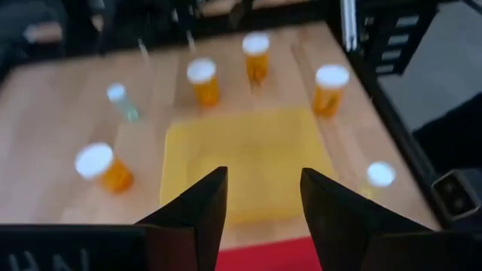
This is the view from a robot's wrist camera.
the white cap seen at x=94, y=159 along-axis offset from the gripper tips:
17.9 cm
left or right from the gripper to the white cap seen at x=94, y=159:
Left
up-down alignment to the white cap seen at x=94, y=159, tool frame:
Down 7.3 cm
